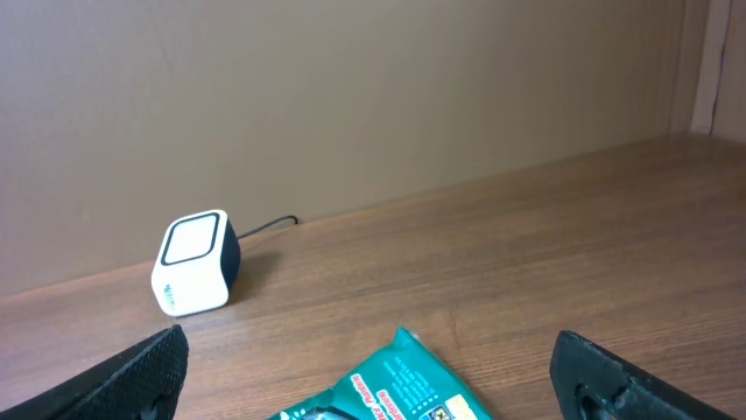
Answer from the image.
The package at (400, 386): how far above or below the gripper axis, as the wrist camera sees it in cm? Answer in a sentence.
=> Offset is 15.6 cm down.
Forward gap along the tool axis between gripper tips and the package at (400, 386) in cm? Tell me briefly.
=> About 12.0 cm.
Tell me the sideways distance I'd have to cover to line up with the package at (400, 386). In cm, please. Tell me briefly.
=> Just about 2.1 cm right.
